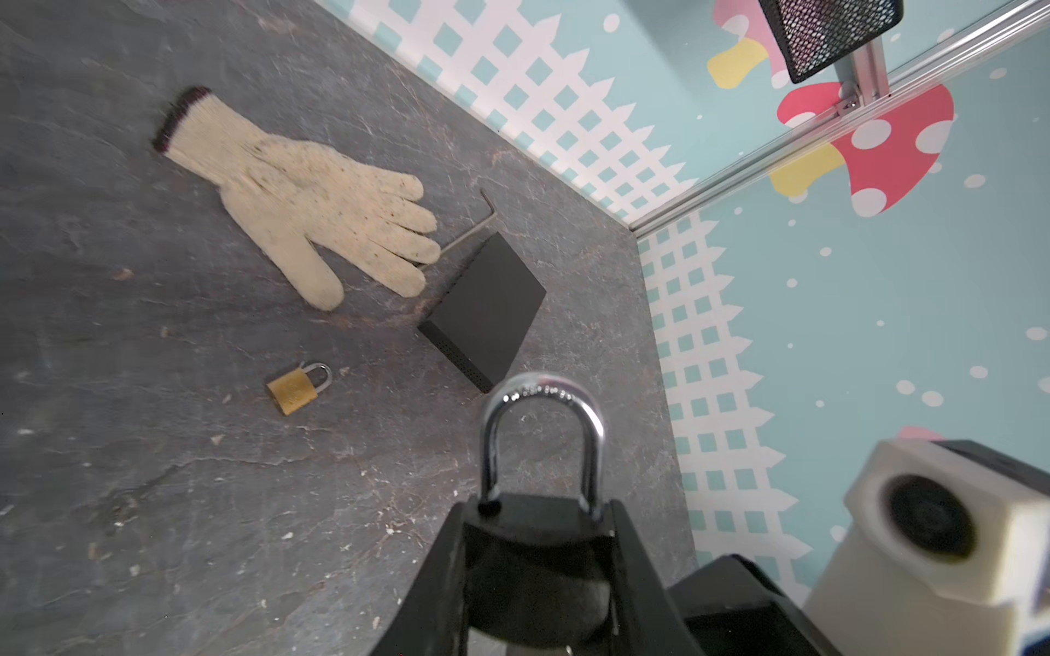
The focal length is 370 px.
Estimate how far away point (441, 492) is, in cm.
33.2
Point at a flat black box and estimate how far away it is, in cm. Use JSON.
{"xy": [489, 309], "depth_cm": 40.7}
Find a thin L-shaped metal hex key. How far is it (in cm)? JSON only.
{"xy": [472, 229], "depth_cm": 45.3}
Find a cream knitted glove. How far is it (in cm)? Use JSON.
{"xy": [307, 193], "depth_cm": 31.7}
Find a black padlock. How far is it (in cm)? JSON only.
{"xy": [537, 574], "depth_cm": 7.3}
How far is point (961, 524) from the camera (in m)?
0.101
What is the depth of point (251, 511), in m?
0.239
